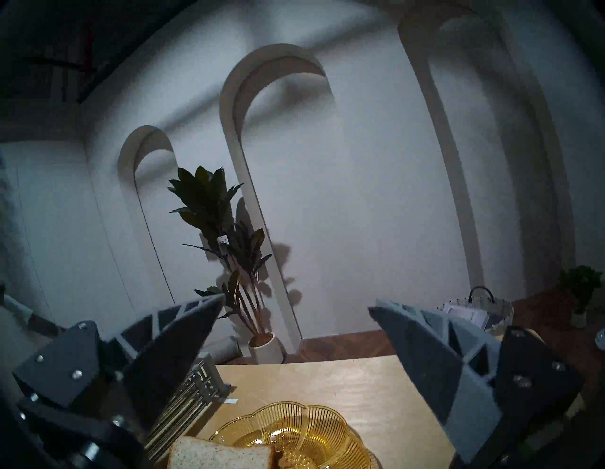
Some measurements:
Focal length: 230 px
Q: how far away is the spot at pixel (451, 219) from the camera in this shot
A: Somewhere near 127.6 centimetres.
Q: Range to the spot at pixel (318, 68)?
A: 149.9 centimetres, roughly.
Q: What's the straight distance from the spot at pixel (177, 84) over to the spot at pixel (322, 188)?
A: I get 142.6 centimetres.
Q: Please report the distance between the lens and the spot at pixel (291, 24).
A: It's 131.5 centimetres away.
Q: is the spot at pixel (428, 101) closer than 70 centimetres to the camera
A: No.
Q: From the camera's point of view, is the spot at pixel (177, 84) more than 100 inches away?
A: No.
